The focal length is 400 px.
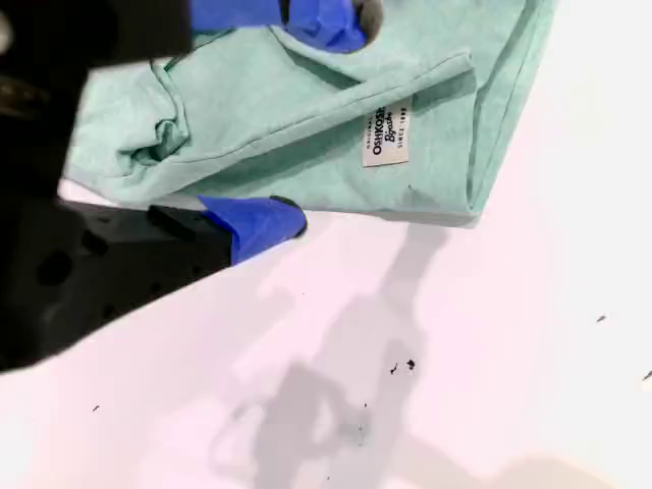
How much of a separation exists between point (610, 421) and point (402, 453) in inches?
2.40

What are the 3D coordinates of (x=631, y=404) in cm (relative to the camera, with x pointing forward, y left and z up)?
(10.0, -7.6, -3.9)

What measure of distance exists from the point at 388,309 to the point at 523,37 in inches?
3.83

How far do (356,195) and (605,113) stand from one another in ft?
0.26

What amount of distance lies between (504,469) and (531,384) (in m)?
0.03

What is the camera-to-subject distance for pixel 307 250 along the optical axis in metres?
0.17

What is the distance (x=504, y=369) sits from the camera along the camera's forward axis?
0.12 metres

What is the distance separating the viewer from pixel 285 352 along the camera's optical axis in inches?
6.52

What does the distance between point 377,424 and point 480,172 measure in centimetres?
9.1

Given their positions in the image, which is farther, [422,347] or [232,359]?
[232,359]

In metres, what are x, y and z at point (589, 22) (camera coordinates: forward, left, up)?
(0.117, -0.077, 0.067)

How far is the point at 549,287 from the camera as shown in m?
0.11

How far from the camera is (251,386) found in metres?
0.17

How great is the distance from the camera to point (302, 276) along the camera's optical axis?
0.17 metres

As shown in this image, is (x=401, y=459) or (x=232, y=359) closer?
(x=401, y=459)

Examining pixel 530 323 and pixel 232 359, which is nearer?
pixel 530 323

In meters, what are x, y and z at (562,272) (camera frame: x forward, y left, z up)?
(0.113, -0.066, -0.006)

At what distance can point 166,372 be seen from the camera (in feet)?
0.68

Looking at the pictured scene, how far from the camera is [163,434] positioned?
0.20 m

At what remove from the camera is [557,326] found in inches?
4.39

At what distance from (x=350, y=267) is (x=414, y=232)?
2.8 centimetres
